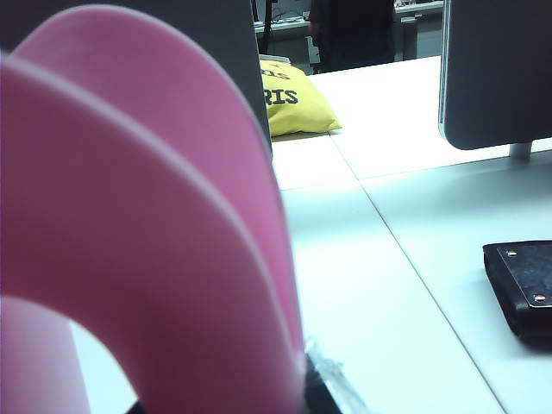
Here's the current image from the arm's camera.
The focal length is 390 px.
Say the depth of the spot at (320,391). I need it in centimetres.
8.2

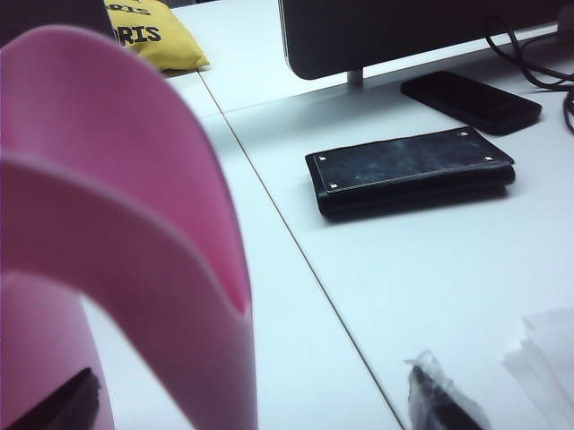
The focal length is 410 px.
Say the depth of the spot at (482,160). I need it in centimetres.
36.5

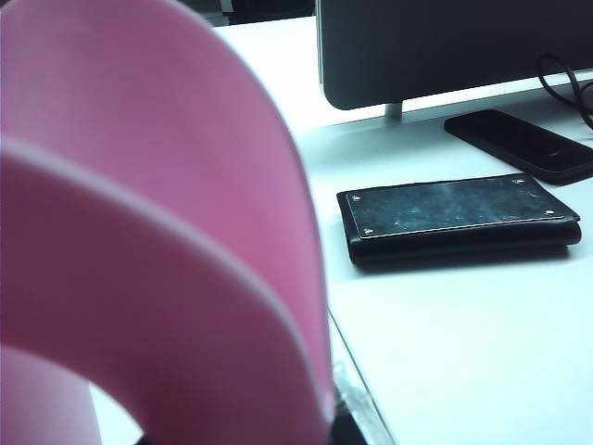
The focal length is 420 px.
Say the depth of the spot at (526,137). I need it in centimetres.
47.9

